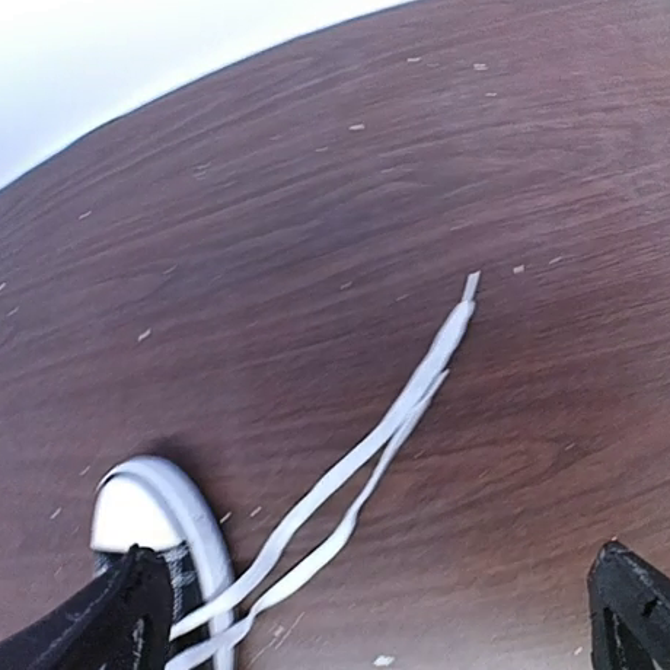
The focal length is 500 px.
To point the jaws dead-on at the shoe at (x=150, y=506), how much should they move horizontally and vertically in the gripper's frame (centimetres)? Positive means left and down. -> (12.7, 11.1)
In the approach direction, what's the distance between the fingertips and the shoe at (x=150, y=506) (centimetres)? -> 12.2
